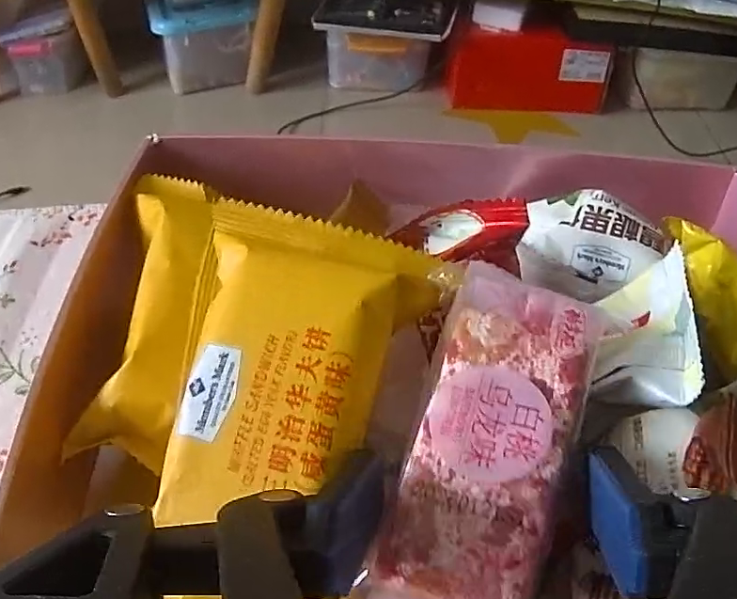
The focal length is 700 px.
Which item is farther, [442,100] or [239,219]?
[442,100]

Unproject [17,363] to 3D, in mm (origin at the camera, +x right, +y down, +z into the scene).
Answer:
(-137, 24, 248)

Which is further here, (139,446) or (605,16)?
(605,16)

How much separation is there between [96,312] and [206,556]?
147 mm

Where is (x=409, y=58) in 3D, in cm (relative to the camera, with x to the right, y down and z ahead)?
(5.1, -33.9, 95.4)

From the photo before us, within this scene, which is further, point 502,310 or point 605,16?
point 605,16

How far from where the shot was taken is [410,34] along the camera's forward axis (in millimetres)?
877

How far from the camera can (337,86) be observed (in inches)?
39.37

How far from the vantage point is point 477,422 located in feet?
0.49

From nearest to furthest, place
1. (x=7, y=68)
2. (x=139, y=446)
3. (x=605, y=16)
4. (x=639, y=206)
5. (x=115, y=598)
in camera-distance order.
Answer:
(x=115, y=598)
(x=139, y=446)
(x=639, y=206)
(x=605, y=16)
(x=7, y=68)

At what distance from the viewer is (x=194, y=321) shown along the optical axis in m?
0.20

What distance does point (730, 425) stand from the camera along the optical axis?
0.16 metres

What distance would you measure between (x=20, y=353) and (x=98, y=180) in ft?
2.17

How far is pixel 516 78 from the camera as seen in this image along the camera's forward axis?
0.94 metres

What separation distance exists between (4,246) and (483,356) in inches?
9.33

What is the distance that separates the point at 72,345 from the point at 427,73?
87.3 centimetres

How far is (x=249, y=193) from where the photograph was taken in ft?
0.93

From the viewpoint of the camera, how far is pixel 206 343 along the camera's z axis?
0.559 ft

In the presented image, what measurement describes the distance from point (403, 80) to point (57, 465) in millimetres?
882

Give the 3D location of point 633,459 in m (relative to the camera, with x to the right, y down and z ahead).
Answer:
(0.063, 0.039, 0.158)

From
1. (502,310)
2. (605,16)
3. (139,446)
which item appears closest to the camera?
(502,310)

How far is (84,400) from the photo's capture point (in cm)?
20.6

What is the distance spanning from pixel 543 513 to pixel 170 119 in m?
0.91
